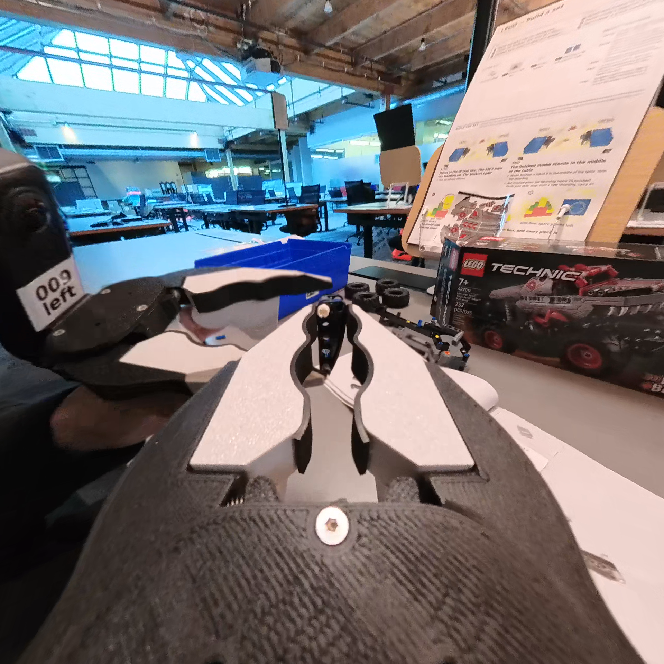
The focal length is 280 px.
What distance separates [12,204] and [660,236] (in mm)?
1767

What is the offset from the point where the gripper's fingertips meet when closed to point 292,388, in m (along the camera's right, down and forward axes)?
(-0.012, 0.031, -0.069)

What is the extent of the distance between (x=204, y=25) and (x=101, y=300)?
19.983ft

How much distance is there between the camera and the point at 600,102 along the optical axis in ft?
1.29

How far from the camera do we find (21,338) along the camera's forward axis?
0.503 feet

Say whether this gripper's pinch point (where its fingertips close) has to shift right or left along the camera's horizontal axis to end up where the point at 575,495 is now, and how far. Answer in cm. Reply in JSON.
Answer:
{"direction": "right", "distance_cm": 18.6}

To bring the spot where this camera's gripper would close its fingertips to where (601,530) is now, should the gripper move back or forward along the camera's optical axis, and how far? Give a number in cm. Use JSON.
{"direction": "forward", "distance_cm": 3.7}

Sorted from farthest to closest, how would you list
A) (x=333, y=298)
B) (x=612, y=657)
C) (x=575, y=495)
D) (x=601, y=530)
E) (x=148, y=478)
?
(x=575, y=495)
(x=601, y=530)
(x=333, y=298)
(x=148, y=478)
(x=612, y=657)

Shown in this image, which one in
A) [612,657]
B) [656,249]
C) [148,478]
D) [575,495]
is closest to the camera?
[612,657]

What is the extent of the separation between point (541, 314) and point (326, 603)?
0.40m

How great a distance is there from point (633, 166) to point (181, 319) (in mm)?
567

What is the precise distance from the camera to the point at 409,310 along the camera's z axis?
54.7cm

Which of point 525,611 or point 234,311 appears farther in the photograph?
point 234,311

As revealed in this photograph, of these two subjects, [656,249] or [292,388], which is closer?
[292,388]

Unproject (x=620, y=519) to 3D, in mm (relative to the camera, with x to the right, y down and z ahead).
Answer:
(202, 132, 195)

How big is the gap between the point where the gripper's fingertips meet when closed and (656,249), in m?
0.39

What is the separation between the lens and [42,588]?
17.7cm

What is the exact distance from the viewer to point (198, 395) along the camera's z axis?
81 mm

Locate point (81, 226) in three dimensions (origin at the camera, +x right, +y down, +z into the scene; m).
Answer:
(-2.168, -0.912, 2.414)

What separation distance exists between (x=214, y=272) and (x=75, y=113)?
25.034ft

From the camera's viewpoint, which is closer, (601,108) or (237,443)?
(237,443)

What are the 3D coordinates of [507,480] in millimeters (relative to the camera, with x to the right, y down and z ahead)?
(38, 32, 61)

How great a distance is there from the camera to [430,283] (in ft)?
2.22

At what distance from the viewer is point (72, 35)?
4.09 m

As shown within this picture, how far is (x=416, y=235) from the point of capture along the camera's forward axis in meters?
0.57

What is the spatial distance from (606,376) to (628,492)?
0.16 m

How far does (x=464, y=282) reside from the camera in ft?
1.30
